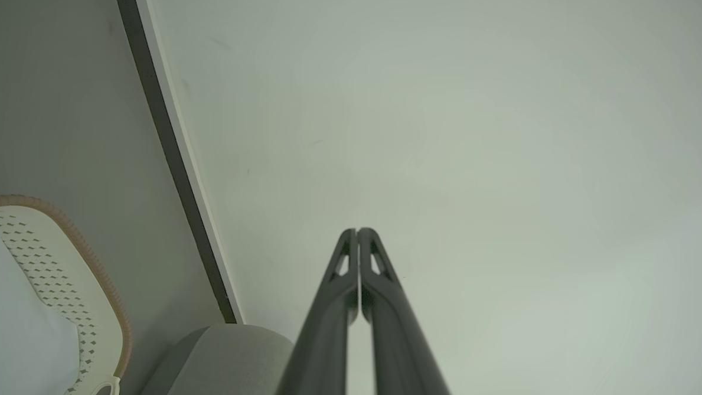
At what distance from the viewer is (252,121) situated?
655 mm

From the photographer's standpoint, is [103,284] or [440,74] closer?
[103,284]

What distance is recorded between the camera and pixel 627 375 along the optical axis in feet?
3.254

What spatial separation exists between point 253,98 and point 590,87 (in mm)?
703

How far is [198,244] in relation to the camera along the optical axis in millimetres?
816

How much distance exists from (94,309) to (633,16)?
1032 mm

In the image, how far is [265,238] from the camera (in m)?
0.800

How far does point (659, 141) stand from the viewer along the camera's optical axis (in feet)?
2.006

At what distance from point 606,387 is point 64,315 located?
1665 millimetres

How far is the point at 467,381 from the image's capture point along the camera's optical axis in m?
1.049

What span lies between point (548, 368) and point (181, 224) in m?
1.323

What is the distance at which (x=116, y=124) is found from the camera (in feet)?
1.864

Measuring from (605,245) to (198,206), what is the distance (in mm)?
1088

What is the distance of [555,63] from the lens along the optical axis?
22.36 inches

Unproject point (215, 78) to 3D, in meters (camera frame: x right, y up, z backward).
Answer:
(-0.287, 0.252, -0.619)

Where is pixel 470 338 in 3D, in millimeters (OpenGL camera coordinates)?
(403, -474, -936)

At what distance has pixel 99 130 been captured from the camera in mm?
531

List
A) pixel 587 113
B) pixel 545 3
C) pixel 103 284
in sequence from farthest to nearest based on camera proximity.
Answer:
pixel 587 113
pixel 545 3
pixel 103 284

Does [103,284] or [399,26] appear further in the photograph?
[399,26]

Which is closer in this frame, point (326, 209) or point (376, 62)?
point (376, 62)

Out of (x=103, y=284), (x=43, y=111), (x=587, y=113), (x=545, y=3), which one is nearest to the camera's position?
(x=103, y=284)

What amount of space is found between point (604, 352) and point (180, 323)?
54.34 inches

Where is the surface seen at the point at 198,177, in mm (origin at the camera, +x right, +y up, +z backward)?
(-383, 50, -720)
